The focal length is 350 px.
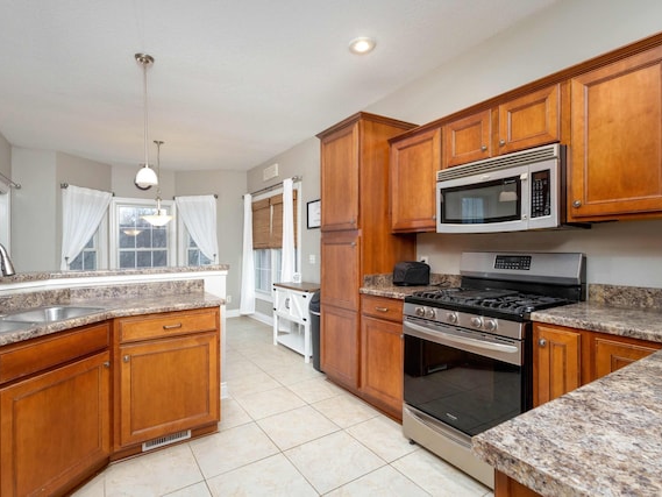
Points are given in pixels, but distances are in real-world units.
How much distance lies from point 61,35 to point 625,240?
12.2ft

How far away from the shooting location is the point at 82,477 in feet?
5.99

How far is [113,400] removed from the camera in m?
1.96

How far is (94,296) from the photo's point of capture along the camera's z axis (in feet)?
7.70

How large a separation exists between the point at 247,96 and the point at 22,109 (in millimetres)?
2332

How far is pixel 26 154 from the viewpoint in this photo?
4.64 meters

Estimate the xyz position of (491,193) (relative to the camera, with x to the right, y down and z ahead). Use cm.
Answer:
(99, -34, 214)

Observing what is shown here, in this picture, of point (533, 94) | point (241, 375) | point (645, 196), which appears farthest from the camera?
point (241, 375)

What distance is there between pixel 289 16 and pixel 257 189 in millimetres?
3900

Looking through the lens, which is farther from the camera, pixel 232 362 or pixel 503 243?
pixel 232 362

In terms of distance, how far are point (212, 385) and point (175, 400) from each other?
0.75 feet

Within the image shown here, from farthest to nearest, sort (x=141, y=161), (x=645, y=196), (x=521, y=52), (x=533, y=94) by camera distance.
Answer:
(x=141, y=161)
(x=521, y=52)
(x=533, y=94)
(x=645, y=196)

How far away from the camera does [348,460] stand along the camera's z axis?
6.82 ft

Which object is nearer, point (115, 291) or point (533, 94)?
point (533, 94)

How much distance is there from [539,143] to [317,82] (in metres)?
1.93

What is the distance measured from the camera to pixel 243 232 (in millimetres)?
6232

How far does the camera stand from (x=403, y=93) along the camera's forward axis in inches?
127

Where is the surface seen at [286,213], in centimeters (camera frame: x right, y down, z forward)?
(-61, -48, 482)

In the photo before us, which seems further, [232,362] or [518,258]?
[232,362]

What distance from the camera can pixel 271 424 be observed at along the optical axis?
2.50 metres

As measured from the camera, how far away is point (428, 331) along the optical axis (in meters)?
2.14

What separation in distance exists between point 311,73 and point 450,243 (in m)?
1.83

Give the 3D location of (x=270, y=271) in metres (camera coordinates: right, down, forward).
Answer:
(-1.00, 0.39, 5.77)
